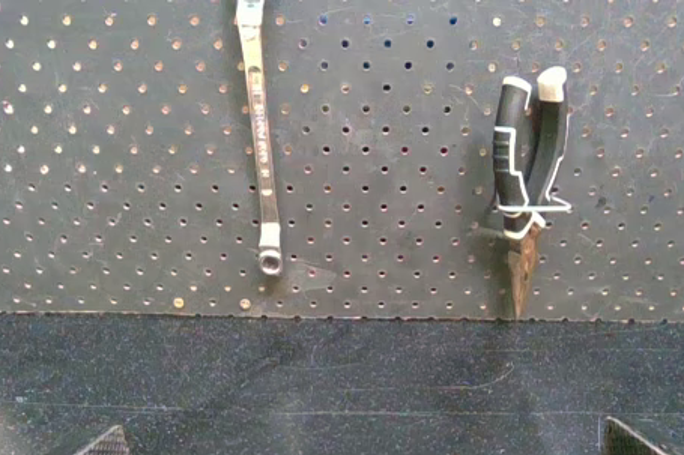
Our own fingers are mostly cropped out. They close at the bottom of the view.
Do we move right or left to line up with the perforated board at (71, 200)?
Left.
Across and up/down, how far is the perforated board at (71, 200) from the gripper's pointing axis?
Left by 8.5 inches, down by 1.4 inches.
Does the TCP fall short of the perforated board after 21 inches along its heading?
Nope.
